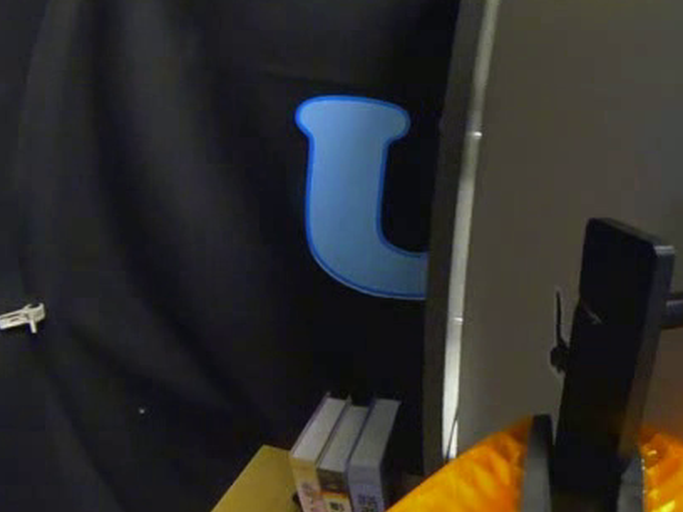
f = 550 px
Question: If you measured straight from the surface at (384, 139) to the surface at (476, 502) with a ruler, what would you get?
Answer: The distance from the surface at (384, 139) to the surface at (476, 502) is 25.2 in.

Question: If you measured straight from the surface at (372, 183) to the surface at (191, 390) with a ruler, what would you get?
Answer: The distance from the surface at (372, 183) to the surface at (191, 390) is 19.2 in.

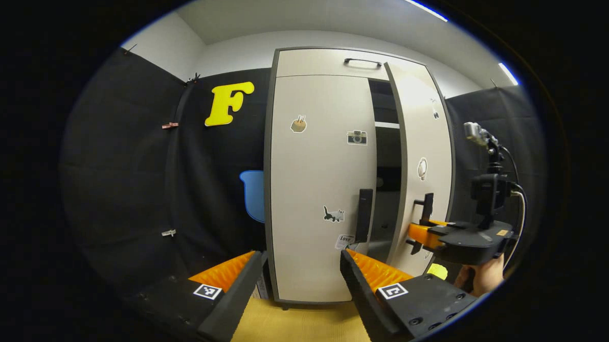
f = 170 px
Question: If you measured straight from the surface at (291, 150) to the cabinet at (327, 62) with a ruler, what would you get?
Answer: The distance from the surface at (291, 150) to the cabinet at (327, 62) is 13.0 in.

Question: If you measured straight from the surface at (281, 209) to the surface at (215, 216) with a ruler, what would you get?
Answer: The distance from the surface at (281, 209) to the surface at (215, 216) is 25.1 in.

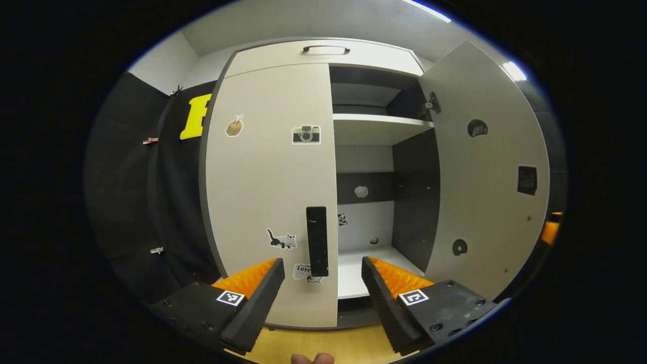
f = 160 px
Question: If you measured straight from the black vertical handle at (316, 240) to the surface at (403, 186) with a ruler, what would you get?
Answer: The distance from the black vertical handle at (316, 240) to the surface at (403, 186) is 16.0 in.

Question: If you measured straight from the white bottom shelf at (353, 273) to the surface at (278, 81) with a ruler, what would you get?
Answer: The distance from the white bottom shelf at (353, 273) to the surface at (278, 81) is 24.2 in.

